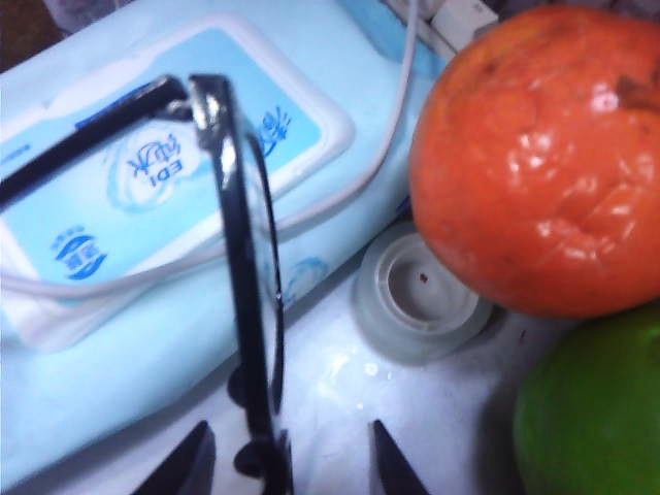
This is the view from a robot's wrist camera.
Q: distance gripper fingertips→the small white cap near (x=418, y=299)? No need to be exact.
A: The small white cap near (x=418, y=299) is 8 centimeters away.
